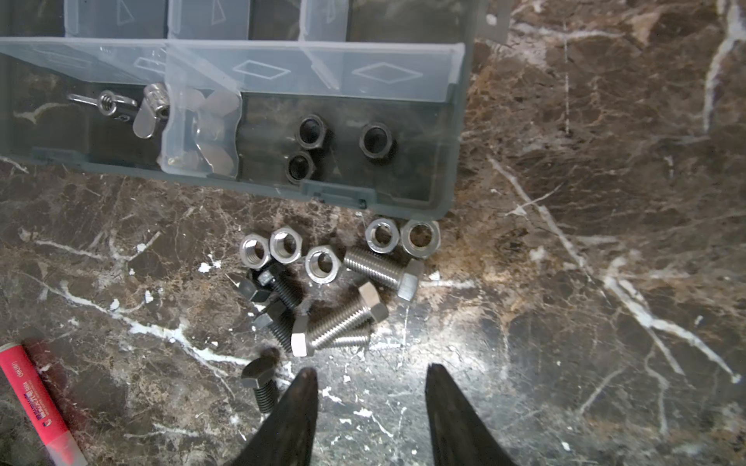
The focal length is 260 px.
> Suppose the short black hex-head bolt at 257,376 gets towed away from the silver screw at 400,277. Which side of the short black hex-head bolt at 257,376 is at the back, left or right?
Right
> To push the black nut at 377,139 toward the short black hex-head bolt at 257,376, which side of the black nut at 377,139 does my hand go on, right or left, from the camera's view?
Right
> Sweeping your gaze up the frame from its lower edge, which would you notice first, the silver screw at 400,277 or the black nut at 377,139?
The silver screw
